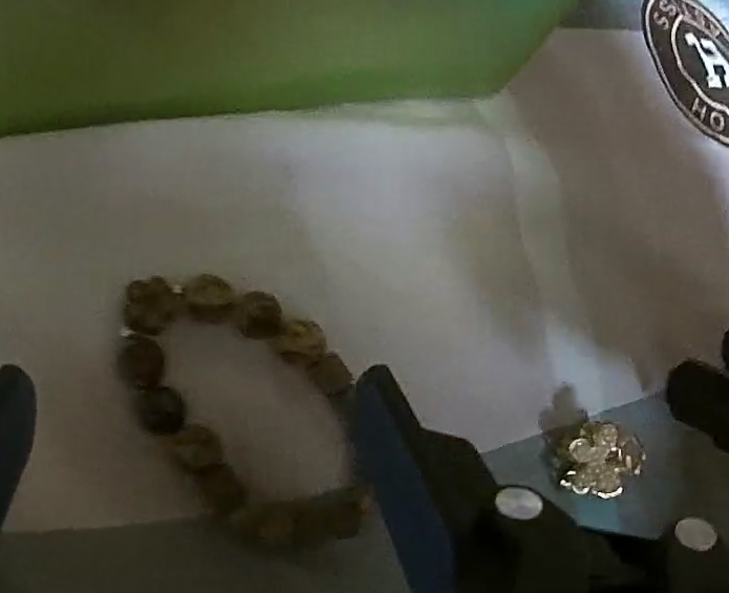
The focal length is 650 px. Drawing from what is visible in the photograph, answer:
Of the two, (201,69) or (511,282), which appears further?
(511,282)

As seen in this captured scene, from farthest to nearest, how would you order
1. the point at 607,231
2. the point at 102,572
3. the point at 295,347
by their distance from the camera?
the point at 607,231 > the point at 295,347 > the point at 102,572

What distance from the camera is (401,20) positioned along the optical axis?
141 mm

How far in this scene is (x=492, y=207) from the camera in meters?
0.184

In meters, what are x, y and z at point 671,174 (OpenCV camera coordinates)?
(0.116, -0.039, 0.217)

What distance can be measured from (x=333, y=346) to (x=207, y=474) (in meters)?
0.043

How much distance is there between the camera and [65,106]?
13.6cm

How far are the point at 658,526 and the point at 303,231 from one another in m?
0.143

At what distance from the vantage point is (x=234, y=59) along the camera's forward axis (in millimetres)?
138

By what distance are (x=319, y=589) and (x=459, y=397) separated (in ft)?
0.194

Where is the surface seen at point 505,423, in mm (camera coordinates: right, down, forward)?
(39, 34, 169)

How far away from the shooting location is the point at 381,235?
0.555 ft

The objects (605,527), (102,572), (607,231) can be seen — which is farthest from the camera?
(607,231)

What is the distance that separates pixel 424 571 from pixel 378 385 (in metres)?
0.037

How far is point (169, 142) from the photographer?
155 mm

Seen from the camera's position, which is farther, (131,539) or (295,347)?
(295,347)

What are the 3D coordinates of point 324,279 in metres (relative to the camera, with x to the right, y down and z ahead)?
(-0.010, -0.004, 0.161)

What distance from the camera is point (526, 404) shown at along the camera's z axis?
172mm

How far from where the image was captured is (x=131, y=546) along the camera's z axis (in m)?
0.130

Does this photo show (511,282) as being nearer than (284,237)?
No

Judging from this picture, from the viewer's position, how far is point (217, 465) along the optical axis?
0.458 feet

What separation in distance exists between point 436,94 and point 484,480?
0.417 feet

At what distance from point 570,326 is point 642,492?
0.058 m
